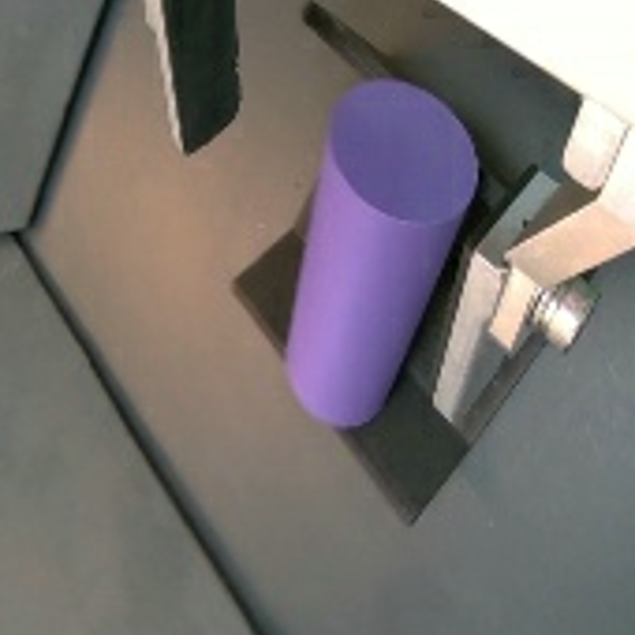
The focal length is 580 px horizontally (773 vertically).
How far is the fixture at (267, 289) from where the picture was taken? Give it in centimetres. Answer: approx. 28.3 cm
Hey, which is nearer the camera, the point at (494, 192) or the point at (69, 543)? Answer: the point at (494, 192)
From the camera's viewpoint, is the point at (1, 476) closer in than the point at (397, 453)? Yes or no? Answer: no
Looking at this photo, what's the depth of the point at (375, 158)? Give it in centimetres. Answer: approx. 18.6 cm
